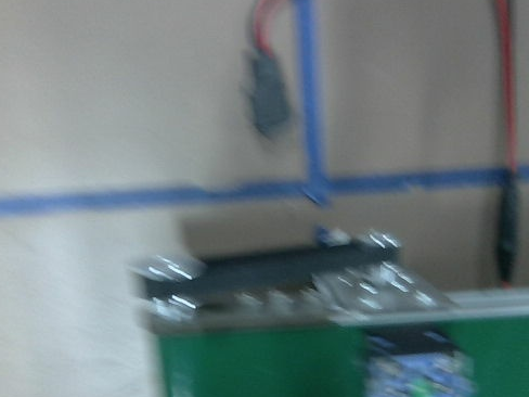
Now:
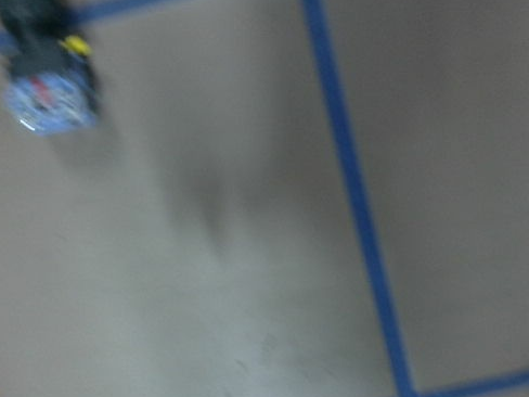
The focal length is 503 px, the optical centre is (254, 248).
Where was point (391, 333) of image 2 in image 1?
out of view
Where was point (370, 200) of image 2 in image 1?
out of view
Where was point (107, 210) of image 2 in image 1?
out of view
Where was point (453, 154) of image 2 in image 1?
out of view
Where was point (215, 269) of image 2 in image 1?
out of view
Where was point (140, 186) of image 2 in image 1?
out of view
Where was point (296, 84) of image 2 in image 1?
out of view
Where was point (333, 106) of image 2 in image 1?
out of view
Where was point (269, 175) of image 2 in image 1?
out of view
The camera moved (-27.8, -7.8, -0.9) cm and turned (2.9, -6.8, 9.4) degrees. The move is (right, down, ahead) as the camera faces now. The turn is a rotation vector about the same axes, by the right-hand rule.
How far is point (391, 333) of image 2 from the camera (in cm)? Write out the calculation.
Match in image 1: out of view, so can't triangulate
Depth by eye ≈ 28.1 cm
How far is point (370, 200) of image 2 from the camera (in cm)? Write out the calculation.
Match in image 1: out of view, so can't triangulate
Depth by eye ≈ 26.7 cm
